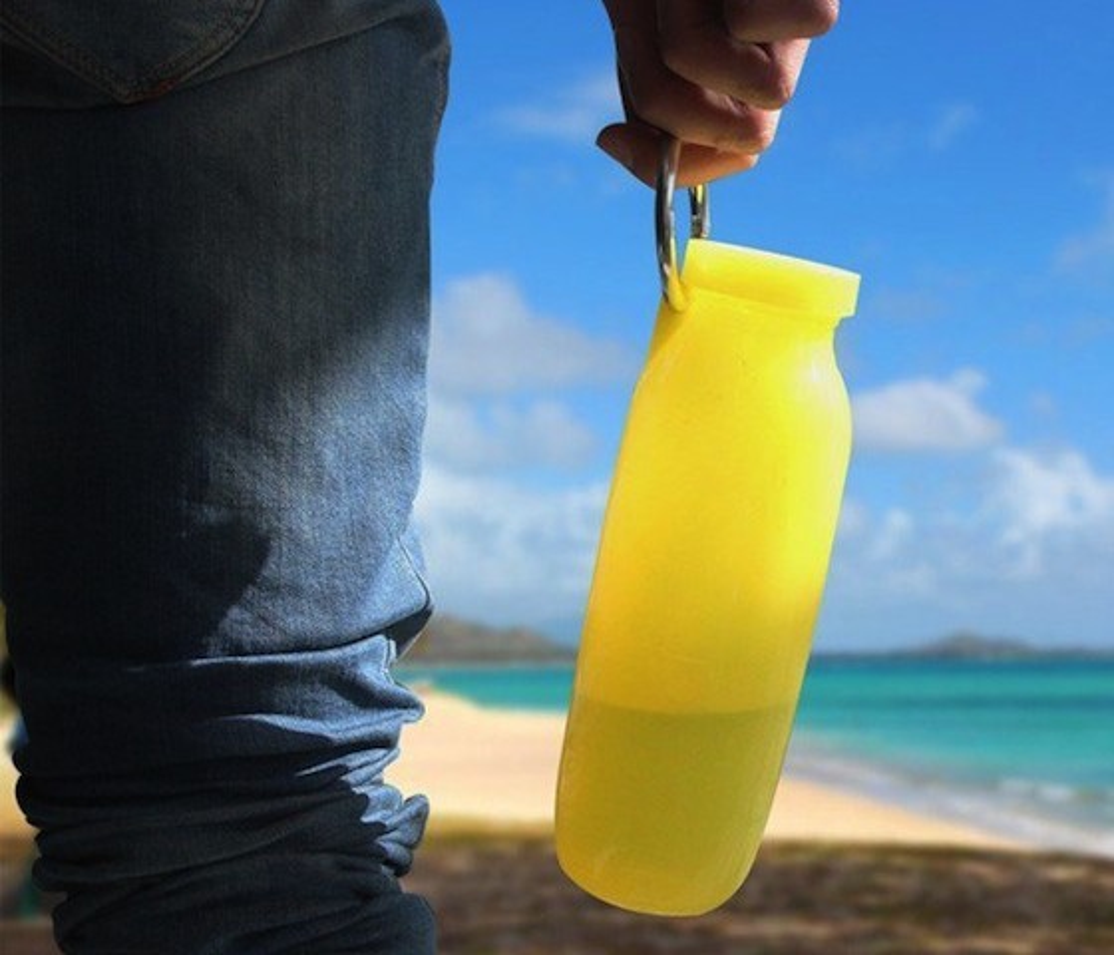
> Quick check: the collapsible water bottle located at 707,573 wider than 100 mm? Reply YES or NO.
NO
> How far away does the collapsible water bottle located at 707,573 sit from the point where this was shot? Roughly is fine.
Approx. 910 mm
> Let me know the length of the collapsible water bottle located at 707,573. Roughly is fine.
Approx. 238 mm
> Tell me the distance between the metal ring located at 667,221 and the collapsible water bottle located at 707,573. Roughly is fine.
Approx. 137 mm
